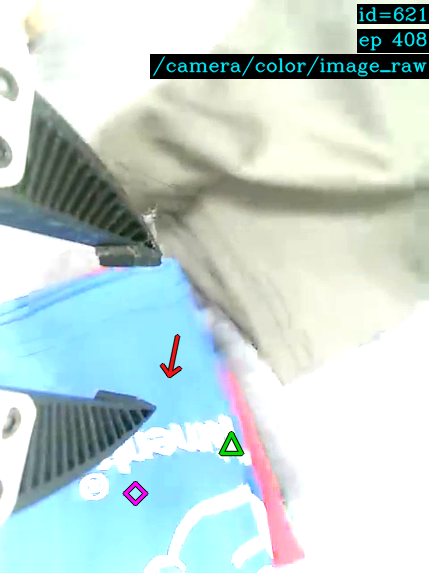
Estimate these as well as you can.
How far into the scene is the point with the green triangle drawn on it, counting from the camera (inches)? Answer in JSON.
{"result_in": 7.2}
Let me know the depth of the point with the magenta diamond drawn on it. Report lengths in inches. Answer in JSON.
{"result_in": 7.8}
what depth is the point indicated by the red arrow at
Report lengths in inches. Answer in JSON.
{"result_in": 7.2}
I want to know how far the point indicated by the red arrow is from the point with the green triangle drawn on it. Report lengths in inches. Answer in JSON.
{"result_in": 1.7}
